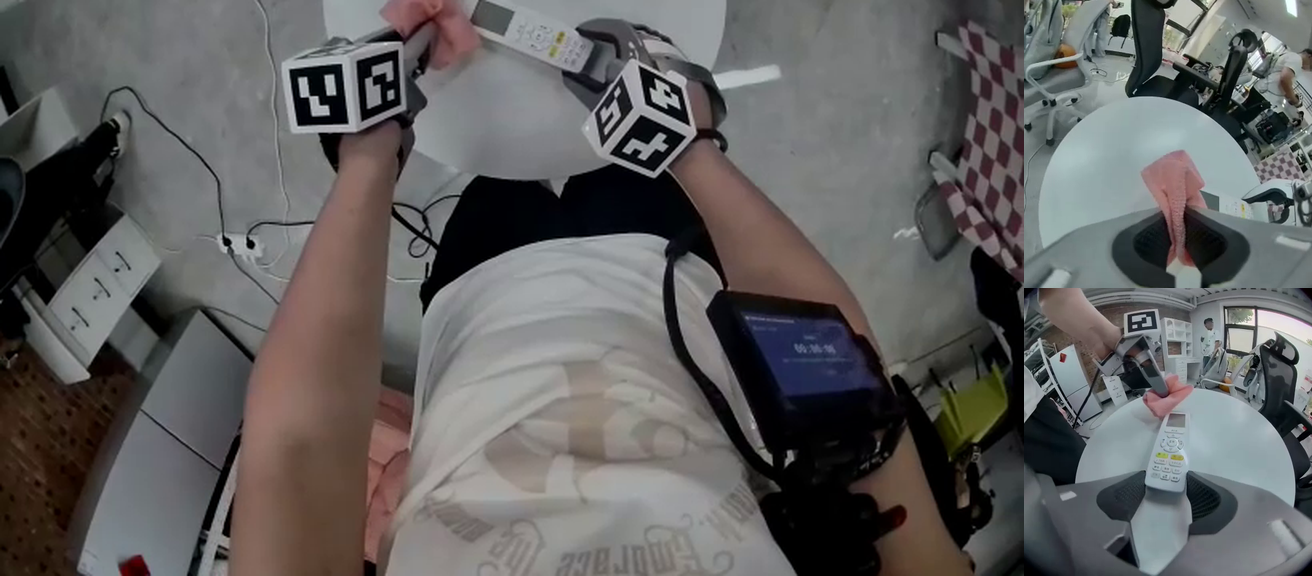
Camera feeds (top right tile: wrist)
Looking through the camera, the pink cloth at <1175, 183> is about 9.4 cm away.
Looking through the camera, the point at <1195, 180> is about 10.1 cm away.
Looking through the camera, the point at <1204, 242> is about 6.2 cm away.
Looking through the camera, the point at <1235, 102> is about 102.0 cm away.
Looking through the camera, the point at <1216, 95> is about 78.9 cm away.
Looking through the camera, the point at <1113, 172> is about 13.4 cm away.
